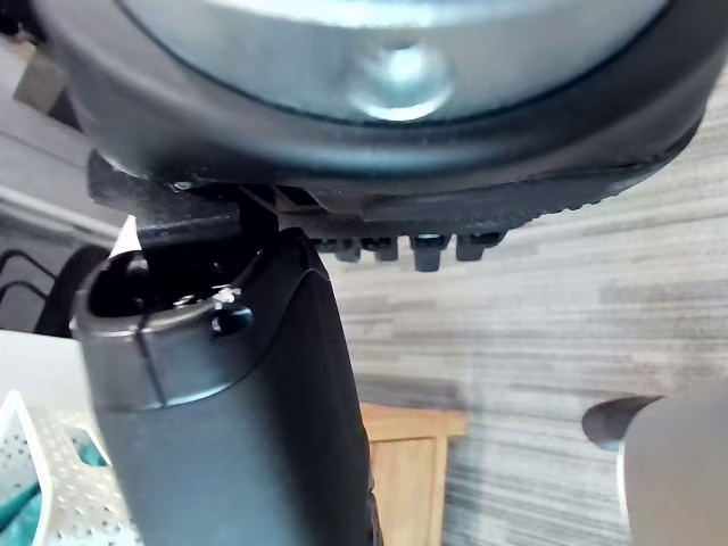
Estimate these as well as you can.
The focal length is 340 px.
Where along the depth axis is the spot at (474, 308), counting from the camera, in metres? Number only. 0.682
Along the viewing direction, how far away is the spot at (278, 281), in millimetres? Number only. 61
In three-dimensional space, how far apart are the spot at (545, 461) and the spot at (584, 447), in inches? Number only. 2.5
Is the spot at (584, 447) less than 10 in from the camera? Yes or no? no
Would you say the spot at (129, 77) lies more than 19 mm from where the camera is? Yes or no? yes
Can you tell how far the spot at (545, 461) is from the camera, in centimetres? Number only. 55.5
